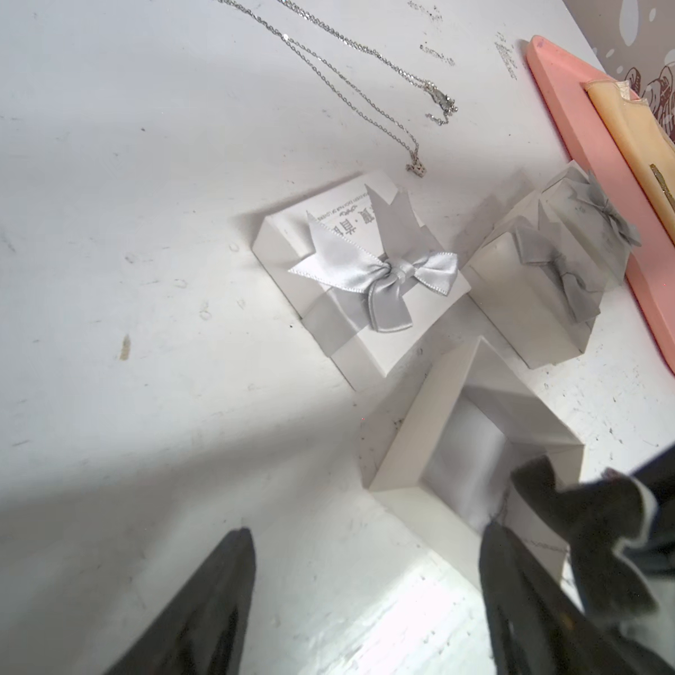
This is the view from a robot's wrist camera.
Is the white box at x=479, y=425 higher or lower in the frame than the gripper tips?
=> higher
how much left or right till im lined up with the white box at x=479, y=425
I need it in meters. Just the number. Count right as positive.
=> 0.058
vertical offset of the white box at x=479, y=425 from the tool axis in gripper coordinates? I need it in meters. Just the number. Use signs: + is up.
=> -0.040
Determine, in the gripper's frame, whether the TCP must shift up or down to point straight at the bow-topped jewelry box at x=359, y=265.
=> up
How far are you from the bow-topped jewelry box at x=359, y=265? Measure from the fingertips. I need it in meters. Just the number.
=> 0.095
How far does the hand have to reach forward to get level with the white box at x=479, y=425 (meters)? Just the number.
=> 0.090
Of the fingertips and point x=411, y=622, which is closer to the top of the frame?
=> the fingertips
